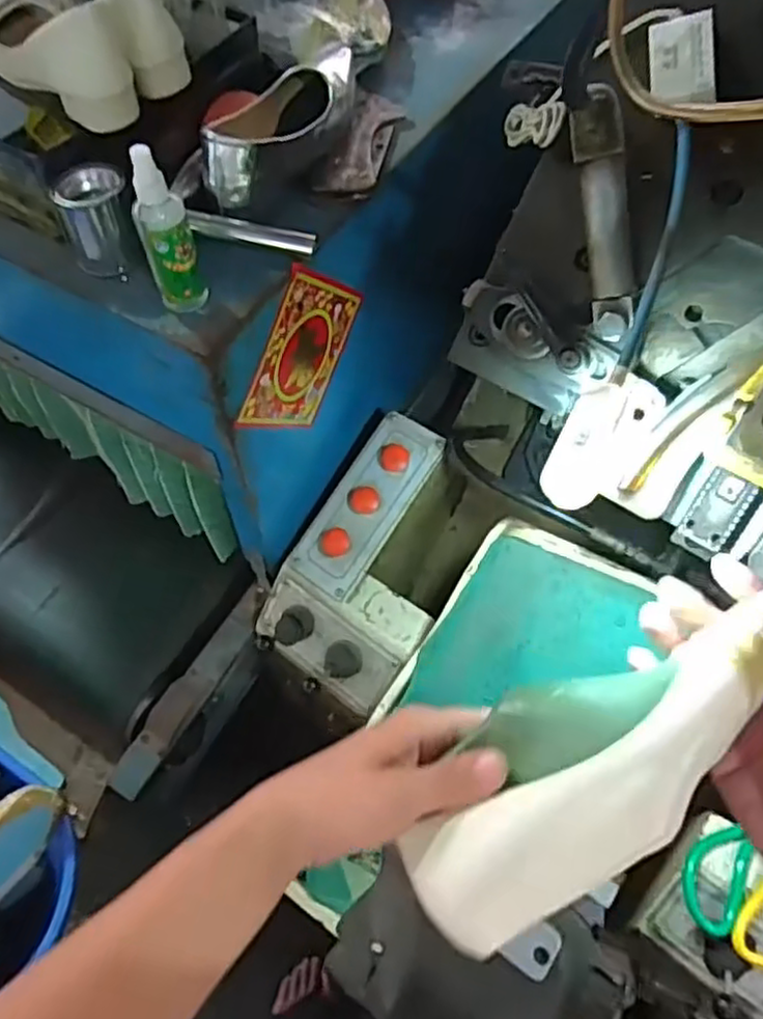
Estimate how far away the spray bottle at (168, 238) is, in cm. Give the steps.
Opposite edges: (135, 144), (190, 312)
Real span ≈ 13.9 cm
Apparent span = sqrt((190 - 135)^2 + (312 - 144)^2) = 177 px
Focal length ≈ 720 px
Distance from the camera = focal length * real span / apparent span = 720 * 13.9 / 177 = 56.5 cm
